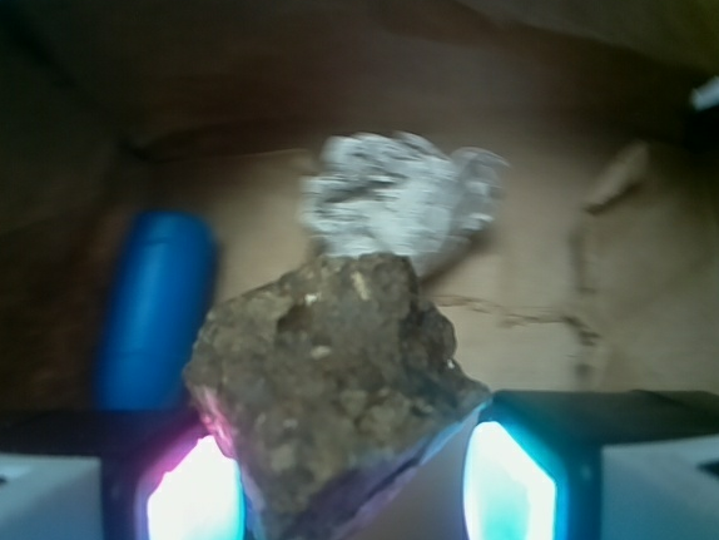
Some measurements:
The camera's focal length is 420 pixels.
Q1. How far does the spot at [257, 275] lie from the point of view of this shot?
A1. about 0.163 meters

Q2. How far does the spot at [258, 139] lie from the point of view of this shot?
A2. about 0.176 meters

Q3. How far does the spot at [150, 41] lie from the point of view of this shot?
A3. about 0.130 meters

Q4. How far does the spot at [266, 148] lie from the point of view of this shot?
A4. about 0.178 meters

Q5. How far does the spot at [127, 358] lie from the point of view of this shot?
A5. about 0.135 meters

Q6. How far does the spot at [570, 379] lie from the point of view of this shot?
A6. about 0.139 meters

